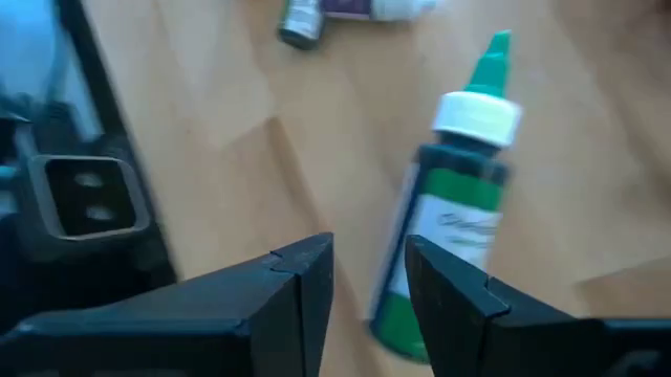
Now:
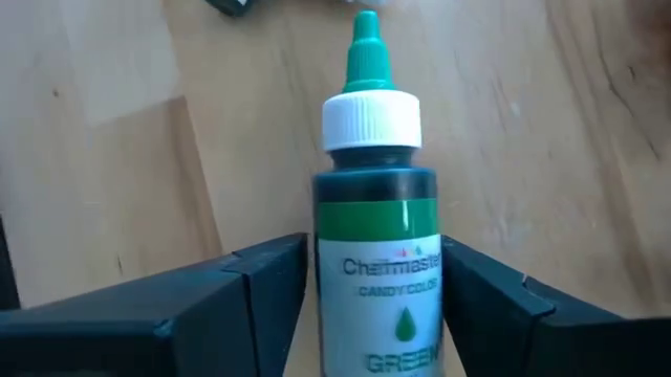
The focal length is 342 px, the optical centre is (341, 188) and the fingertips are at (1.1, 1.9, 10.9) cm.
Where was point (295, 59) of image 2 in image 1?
[355, 73]
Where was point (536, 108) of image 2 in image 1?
[552, 76]
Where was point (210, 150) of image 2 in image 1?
[303, 151]
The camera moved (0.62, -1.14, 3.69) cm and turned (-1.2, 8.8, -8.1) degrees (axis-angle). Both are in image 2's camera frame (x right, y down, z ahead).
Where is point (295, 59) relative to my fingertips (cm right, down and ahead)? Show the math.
Match in image 1: (355, 73)
Lens distortion: small
Without the rotation = (355, 73) rotated by (1.2, -8.8, 8.1) degrees = (319, 64)
Shift in x = 319 - 295 = 24 px
Pixels from centre = 319 - 341 = -22 px
Depth = (focal length * move right - pixels from centre * move ahead) / shift = (342 * 0.62 - (-22) * 3.69) / 24 = (212.04 - (-81.18)) / 24 = 293.22 / 24 = 12.2 cm
Right of the camera = (x - centre x) * depth / focal length = (295 - 341) * 12.2 / 342 = -1.6 cm
Down from the camera = (y - centre y) * depth / focal length = (59 - 188) * 12.2 / 342 = -4.6 cm
Offset = (right, down, depth) - fingertips = (-1.6, -4.6, 12.2) - (1.1, 1.9, 10.9) = (-2.7, -6.5, 1.3) cm
Would closing now pinch that exact spot? no
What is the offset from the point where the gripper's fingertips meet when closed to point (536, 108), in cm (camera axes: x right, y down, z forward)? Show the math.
Match in image 1: (552, 76)
Lens distortion: small
Without the rotation = (552, 76) rotated by (1.2, -8.8, 8.1) degrees = (499, 102)
Shift in x = 499 - 536 = -37 px
Pixels from centre = 499 - 341 = 158 px
Depth = (focal length * move right - pixels from centre * move ahead) / shift = (342 * 0.62 - 158 * 3.69) / (-37) = (212.04 - 583.02) / (-37) = -370.98 / (-37) = 10.0 cm
Right of the camera = (x - centre x) * depth / focal length = (536 - 341) * 10.0 / 342 = 5.7 cm
Down from the camera = (y - centre y) * depth / focal length = (108 - 188) * 10.0 / 342 = -2.3 cm
Offset = (right, down, depth) - fingertips = (5.7, -2.3, 10.0) - (1.1, 1.9, 10.9) = (4.6, -4.2, -0.9) cm
Would closing now pinch that exact spot? no
